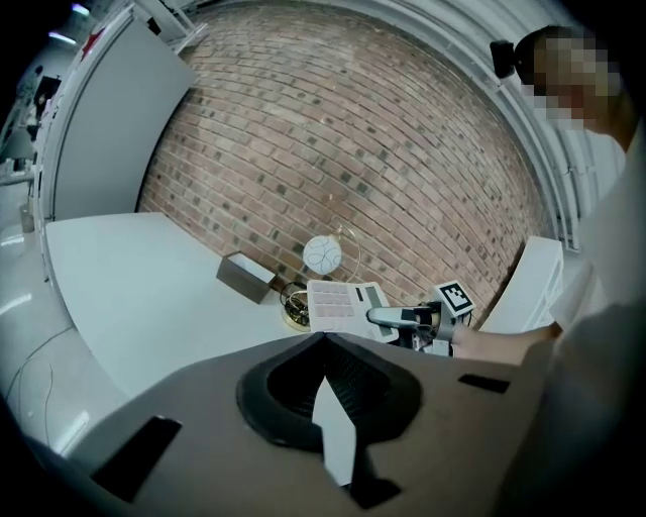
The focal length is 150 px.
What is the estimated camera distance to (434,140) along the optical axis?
0.514 m

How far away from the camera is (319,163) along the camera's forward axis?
55.5 cm

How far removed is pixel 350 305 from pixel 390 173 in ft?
1.912

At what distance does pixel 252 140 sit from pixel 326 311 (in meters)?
0.725

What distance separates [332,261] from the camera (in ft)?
1.589

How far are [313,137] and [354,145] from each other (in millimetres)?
173

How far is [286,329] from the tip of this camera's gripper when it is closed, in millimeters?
470

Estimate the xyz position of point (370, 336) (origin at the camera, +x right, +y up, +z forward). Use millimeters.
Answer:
(74, -124, 218)

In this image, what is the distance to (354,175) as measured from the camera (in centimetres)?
56.7

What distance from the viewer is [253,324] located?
44.1 cm

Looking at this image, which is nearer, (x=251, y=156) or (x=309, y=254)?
(x=309, y=254)

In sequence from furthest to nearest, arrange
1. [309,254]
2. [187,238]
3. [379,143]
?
[187,238], [379,143], [309,254]

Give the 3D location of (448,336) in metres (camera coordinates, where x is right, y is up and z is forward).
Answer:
(0.192, -0.122, 0.180)

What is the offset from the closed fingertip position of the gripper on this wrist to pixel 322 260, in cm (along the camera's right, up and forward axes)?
(-1.2, 4.7, 36.5)

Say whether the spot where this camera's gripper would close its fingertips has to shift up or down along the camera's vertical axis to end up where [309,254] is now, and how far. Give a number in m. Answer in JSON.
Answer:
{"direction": "up", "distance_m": 0.063}

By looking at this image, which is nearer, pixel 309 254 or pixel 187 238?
pixel 309 254

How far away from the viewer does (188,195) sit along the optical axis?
0.569 metres

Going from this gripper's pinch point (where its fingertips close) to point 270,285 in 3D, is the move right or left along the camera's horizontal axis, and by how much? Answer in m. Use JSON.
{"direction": "left", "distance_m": 0.213}

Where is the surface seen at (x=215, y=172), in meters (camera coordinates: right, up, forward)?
(-0.491, 0.389, 0.551)

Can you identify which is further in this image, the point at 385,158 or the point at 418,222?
the point at 418,222

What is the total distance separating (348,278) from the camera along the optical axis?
0.673 m

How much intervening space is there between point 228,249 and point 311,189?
0.461 meters

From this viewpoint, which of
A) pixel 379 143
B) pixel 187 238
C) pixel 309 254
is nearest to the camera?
pixel 309 254

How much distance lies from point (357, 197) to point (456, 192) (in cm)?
51.7

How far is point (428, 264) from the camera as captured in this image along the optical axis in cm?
65.8

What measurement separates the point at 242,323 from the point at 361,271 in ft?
1.667

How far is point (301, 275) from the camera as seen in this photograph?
668 millimetres
